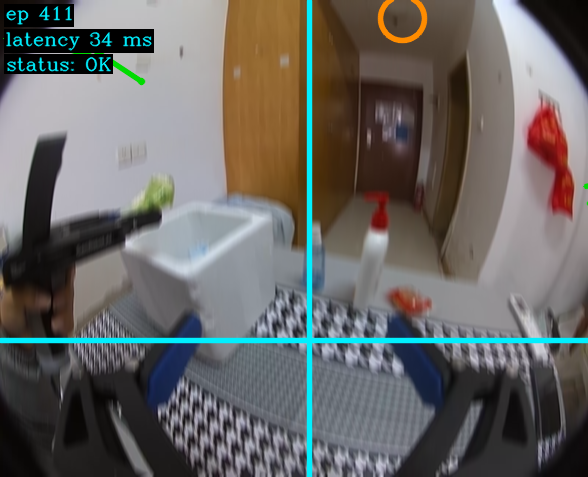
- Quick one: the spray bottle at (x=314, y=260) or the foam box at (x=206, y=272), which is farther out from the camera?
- The spray bottle
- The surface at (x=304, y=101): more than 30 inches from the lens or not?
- Yep
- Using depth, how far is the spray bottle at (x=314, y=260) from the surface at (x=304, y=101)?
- 48.9 inches
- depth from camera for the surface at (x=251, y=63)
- 43.1 inches
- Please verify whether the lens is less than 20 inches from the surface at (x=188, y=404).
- Yep
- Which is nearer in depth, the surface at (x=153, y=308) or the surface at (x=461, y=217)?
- The surface at (x=153, y=308)
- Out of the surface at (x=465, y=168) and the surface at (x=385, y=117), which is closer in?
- The surface at (x=465, y=168)
